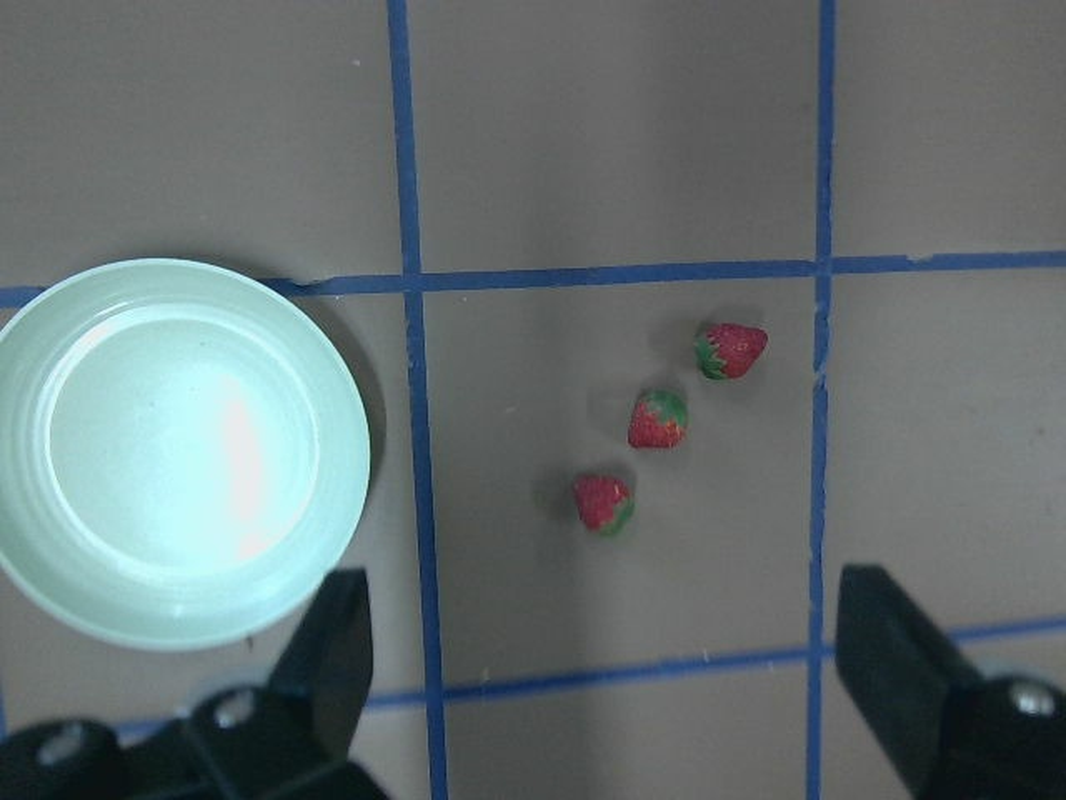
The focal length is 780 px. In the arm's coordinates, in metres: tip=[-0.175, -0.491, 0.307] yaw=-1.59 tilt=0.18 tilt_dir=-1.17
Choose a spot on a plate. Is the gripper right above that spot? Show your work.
Plate: pixel (187, 437)
Where the gripper would land: (495, 400)
Offset right in the image: about -0.164 m
Offset up in the image: about -0.012 m
Image right, in the arm's axes = (cos(yaw), sin(yaw)) = (cos(-1.59), sin(-1.59)) = (-0.019, -1.000)
Image up, in the arm's axes = (-sin(yaw), cos(yaw)) = (1.000, -0.019)
Move = offset right * image right + offset up * image up = -0.164 * (-0.019, -1.000) + (-0.012) * (1.000, -0.019) = (-0.009, 0.164) m
Target = tip + move = (-0.175, -0.491) + (-0.009, 0.164) = (-0.184, -0.327) m
Distance to move = sqrt((-0.009)^2 + 0.164^2) = 0.164 m
Lined up (within 0.02 m)? 0.164 >= 0.02, so no
